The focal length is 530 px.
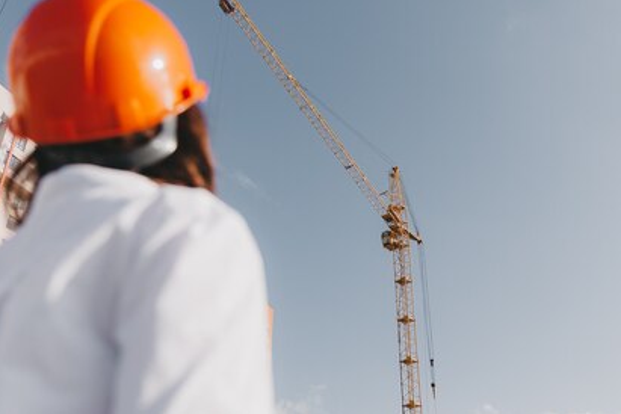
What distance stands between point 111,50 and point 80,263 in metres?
0.46

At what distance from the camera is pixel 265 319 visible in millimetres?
680

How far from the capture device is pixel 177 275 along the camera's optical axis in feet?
2.00

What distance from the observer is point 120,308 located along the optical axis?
25.7 inches

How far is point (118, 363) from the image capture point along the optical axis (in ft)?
2.14

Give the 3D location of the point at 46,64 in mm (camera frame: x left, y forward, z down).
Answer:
(434, 959, -234)

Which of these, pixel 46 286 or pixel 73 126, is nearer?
pixel 46 286

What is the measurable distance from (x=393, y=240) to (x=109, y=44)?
4925 centimetres

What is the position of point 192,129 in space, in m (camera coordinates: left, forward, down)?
(0.22, 1.05, -0.14)

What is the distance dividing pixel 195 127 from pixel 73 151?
22 centimetres

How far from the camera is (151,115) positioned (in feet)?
3.15

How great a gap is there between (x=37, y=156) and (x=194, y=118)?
30 cm

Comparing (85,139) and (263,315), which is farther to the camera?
(85,139)

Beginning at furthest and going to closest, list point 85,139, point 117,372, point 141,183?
point 85,139 > point 141,183 > point 117,372

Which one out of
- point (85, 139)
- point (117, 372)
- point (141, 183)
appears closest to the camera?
point (117, 372)

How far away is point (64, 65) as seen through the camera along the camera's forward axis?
0.95 m

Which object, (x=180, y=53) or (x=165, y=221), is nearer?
(x=165, y=221)

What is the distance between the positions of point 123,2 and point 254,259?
632 mm

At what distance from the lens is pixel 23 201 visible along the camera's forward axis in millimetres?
1338

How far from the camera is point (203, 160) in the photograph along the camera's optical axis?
1.04 m

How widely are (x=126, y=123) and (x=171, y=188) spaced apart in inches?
10.4

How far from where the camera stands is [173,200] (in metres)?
0.69

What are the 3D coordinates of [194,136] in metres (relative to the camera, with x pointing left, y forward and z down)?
(0.22, 1.05, -0.13)
